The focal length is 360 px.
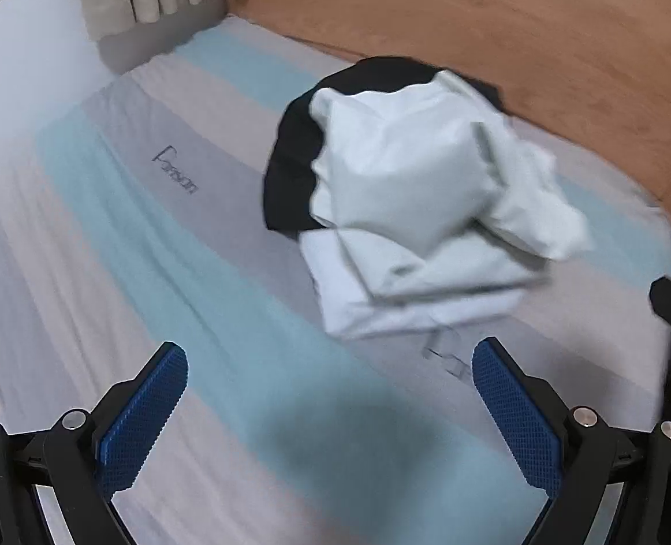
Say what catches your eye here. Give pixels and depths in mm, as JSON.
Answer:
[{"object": "wooden headboard", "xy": [505, 15], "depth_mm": 441}, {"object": "striped bed sheet", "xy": [101, 217], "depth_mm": 487}]

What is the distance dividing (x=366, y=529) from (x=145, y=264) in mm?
413

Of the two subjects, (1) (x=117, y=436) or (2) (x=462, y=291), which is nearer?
(1) (x=117, y=436)

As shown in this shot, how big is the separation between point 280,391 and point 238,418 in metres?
0.052

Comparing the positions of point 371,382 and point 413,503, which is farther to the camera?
point 371,382

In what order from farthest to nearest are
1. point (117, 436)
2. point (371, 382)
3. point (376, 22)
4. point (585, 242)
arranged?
1. point (376, 22)
2. point (371, 382)
3. point (585, 242)
4. point (117, 436)

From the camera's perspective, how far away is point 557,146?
0.514m

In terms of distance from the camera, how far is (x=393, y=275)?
0.284 meters

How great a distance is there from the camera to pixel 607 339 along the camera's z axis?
33.9 centimetres

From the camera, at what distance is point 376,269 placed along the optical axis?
0.919 ft

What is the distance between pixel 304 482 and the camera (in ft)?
0.970

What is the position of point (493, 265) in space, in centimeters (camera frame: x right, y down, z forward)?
(13.8, -0.5, 28.9)

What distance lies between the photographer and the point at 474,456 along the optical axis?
0.988 feet

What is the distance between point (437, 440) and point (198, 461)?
0.239m

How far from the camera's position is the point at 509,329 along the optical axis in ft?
1.183

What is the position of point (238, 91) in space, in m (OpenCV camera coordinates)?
(-0.204, -0.378, 0.657)

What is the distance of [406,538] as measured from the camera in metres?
0.260

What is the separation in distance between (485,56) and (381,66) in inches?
11.33
